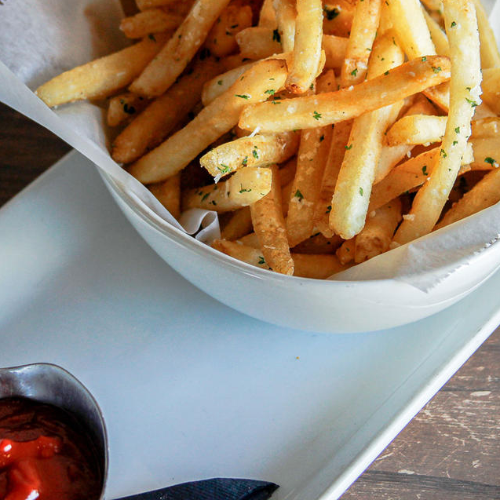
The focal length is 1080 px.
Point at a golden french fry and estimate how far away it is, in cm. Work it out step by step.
Position in the image: (455, 120)
Edge pixels: (427, 233), (472, 0)
Size in the image = sqrt((472 - 427)^2 + (233 - 0)^2) = 237 px
Physical size: about 7.5 cm
Distance from the camera = focal length * physical size / size in the image = 1080 * 7.5 / 237 = 34.2 cm
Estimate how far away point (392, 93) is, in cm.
33.9
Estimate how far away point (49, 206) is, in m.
0.43
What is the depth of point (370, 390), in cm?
37.4
